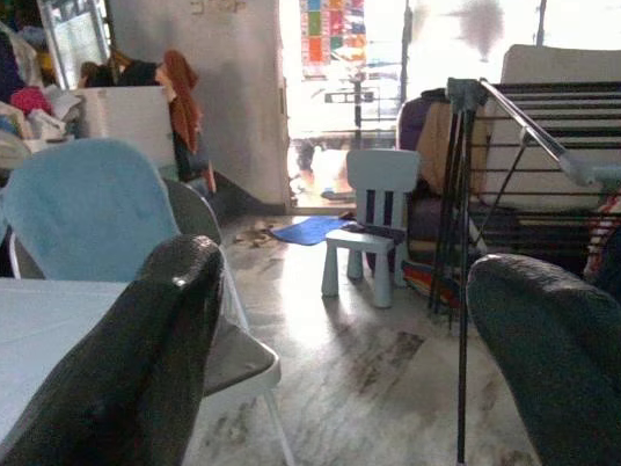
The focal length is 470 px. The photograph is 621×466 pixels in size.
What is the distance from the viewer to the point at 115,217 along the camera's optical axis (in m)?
0.971

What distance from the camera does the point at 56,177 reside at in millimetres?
937

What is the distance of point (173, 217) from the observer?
1012mm

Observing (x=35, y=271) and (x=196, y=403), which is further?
(x=35, y=271)

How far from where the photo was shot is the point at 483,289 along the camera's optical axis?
9.6 centimetres

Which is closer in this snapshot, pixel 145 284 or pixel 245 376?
pixel 145 284

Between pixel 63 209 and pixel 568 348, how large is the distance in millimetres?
1010

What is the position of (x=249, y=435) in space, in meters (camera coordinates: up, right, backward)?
(-0.544, -0.164, -1.254)

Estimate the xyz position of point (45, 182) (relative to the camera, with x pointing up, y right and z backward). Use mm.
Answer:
(98, -517, -929)

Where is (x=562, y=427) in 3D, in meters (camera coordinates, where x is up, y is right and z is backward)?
(-0.031, 0.040, -0.072)

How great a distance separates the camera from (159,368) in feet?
0.216

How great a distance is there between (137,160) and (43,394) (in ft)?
3.338

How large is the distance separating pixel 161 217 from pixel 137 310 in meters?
0.981

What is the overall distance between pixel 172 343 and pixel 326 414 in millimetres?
1358

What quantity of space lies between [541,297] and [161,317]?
61mm

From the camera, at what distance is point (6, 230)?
0.923 metres

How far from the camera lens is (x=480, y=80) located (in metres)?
1.136

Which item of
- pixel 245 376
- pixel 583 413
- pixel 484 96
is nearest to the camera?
pixel 583 413

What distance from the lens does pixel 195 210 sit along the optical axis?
109.0 cm

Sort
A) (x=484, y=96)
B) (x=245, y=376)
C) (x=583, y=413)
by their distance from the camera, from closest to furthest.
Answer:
1. (x=583, y=413)
2. (x=245, y=376)
3. (x=484, y=96)

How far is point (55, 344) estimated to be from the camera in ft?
1.397
